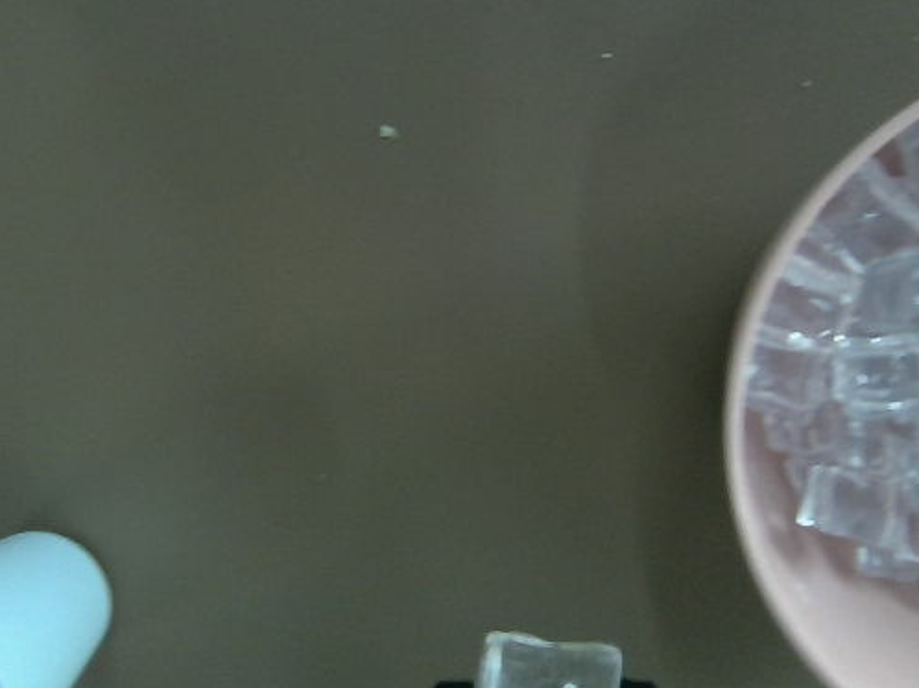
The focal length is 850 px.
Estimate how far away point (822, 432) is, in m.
0.295
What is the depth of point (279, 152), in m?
0.335
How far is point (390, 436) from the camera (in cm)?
34.3
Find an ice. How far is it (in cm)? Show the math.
Pixel: (528, 672)
Edge pixels: (480, 671), (620, 671)
Size in the image = 620 - 480 = 140 px
Actual size ~ 2.3 cm
Depth = focal length * actual size / size in the image = 850 * 2.3 / 140 = 14.0 cm
